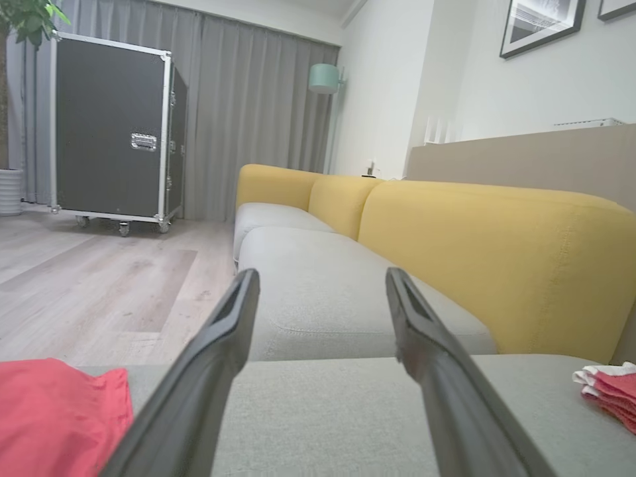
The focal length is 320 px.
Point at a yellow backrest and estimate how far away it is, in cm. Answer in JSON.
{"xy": [530, 252], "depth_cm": 74.5}
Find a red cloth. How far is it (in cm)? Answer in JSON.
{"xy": [26, 418], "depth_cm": 21.6}
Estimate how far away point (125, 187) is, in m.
2.247
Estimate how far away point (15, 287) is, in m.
1.309
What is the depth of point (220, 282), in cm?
171.5
